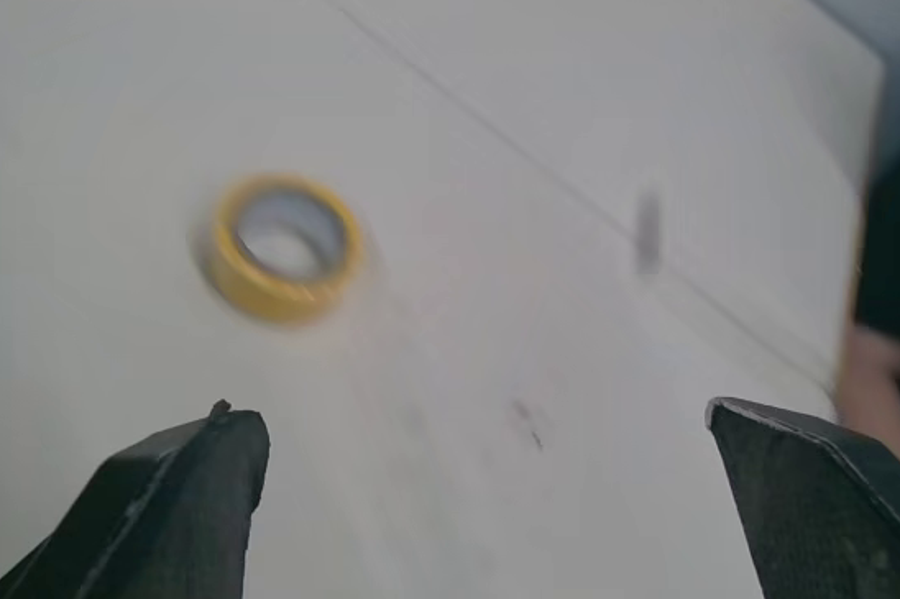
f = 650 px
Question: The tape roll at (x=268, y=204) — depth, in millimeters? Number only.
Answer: 208

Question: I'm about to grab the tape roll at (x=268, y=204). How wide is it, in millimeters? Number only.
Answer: 45

